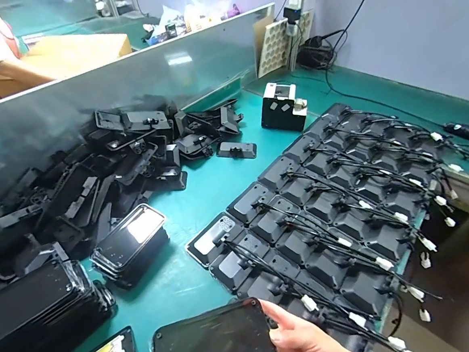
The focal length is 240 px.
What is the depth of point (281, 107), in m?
0.95
